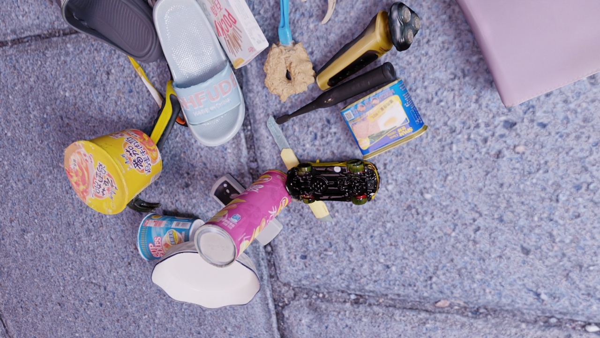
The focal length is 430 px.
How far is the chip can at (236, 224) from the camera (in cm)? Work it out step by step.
Edge pixels: (198, 253), (286, 178)
Actual size parallel to the image plane ≈ 18.3 cm
Apparent size = √((286 - 198)² + (253 - 178)²) = 116 px
Depth = focal length × actual size / apparent size = 430 × 18.3 / 116 = 67.8 cm
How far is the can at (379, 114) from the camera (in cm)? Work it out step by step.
Edge pixels: (352, 135), (414, 104)
Actual size parallel to the image plane ≈ 10.1 cm
Apparent size = √((414 - 352)² + (135 - 104)²) = 69 px
Depth = focal length × actual size / apparent size = 430 × 10.1 / 69 = 62.9 cm
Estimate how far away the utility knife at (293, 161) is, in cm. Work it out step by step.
Edge pixels: (267, 120), (326, 221)
Actual size parallel to the image plane ≈ 20.0 cm
Apparent size = √((326 - 267)² + (221 - 120)²) = 117 px
Depth = focal length × actual size / apparent size = 430 × 20.0 / 117 = 73.5 cm
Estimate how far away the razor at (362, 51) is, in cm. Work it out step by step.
Edge pixels: (316, 78), (419, 19)
Actual size parallel to the image plane ≈ 16.7 cm
Apparent size = √((419 - 316)² + (78 - 19)²) = 119 px
Depth = focal length × actual size / apparent size = 430 × 16.7 / 119 = 60.3 cm
